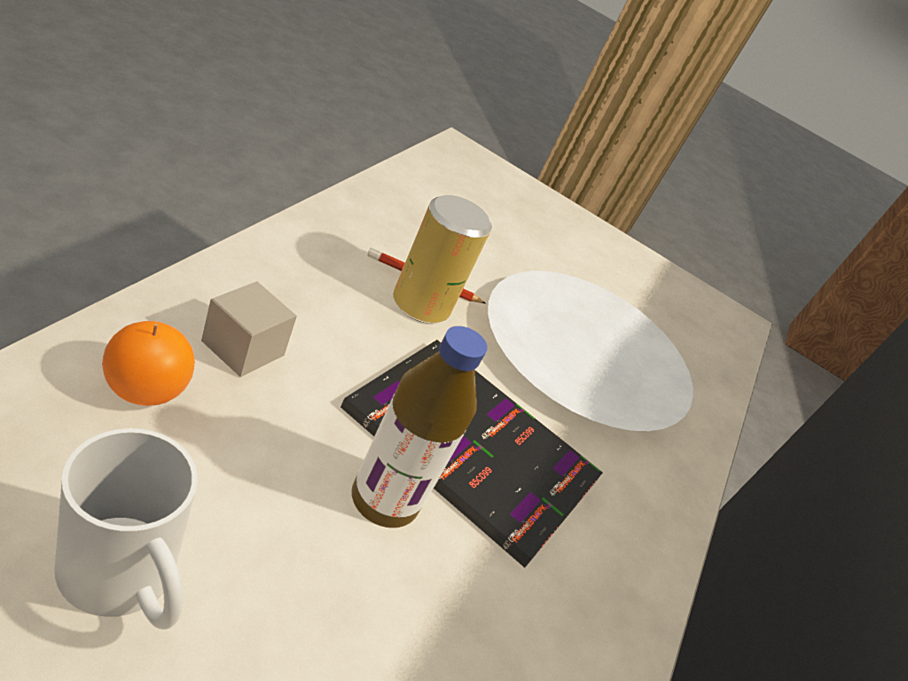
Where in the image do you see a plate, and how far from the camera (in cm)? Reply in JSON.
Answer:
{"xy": [590, 350], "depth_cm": 87.2}

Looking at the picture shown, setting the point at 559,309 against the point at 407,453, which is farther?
the point at 559,309

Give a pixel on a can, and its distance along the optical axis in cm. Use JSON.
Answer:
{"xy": [442, 258], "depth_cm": 74.7}

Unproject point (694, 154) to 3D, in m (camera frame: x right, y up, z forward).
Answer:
(1.082, 0.835, 3.450)

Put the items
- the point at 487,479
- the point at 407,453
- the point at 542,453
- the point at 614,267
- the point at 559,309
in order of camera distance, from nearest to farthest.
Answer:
1. the point at 407,453
2. the point at 487,479
3. the point at 542,453
4. the point at 559,309
5. the point at 614,267

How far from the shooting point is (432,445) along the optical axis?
53.6 centimetres

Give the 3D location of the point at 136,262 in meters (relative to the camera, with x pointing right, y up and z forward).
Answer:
(-0.669, 0.166, 1.619)

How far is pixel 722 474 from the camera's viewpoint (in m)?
0.800

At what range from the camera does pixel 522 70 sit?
11.257 ft

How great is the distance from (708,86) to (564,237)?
4.363ft

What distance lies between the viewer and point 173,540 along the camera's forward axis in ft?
1.483

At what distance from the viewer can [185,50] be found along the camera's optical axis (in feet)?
7.848

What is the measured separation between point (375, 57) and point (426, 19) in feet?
2.216

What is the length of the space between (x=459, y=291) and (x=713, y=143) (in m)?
3.264

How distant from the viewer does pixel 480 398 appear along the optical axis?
2.393 ft

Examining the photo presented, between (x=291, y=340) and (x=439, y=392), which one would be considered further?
(x=291, y=340)

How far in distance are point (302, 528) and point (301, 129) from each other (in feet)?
6.322

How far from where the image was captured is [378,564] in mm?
570

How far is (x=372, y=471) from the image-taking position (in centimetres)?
57.2
